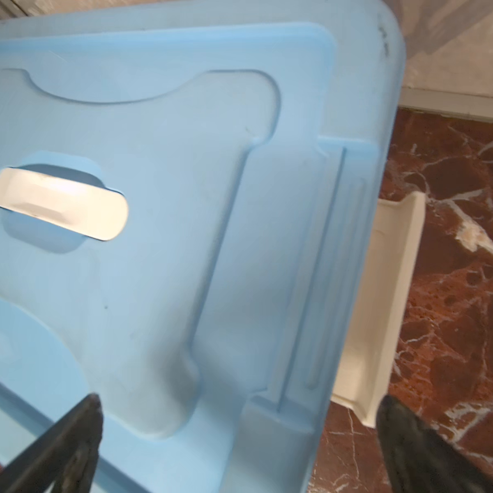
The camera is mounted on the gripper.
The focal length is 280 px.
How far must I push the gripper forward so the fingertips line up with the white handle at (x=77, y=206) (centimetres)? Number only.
8.5
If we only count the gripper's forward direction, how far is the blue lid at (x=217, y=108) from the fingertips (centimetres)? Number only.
8.9
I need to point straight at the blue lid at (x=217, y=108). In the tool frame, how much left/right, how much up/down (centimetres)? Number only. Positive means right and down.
(-0.7, -8.4)
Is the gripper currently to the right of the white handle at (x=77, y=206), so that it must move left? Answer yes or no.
yes
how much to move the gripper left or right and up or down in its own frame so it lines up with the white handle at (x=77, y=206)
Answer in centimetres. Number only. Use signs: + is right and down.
(-8.5, -3.8)
